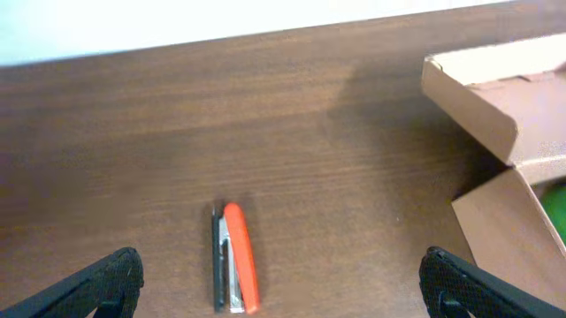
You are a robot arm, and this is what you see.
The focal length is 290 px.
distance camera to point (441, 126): 0.348 meters
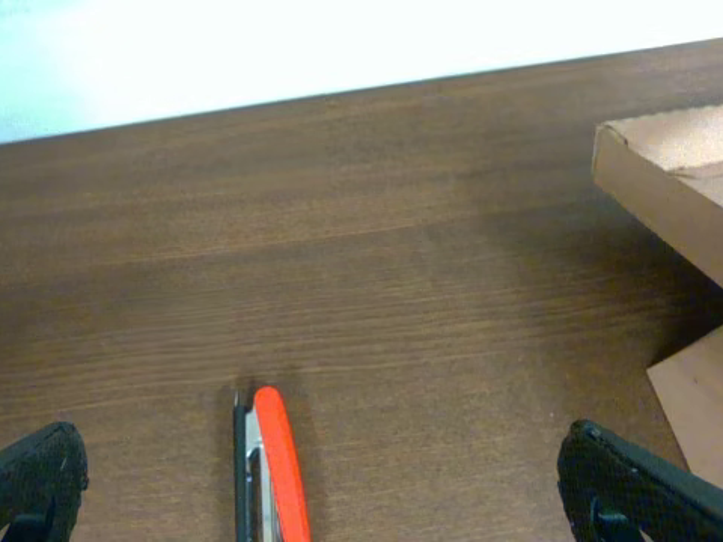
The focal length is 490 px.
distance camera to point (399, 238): 0.369 meters
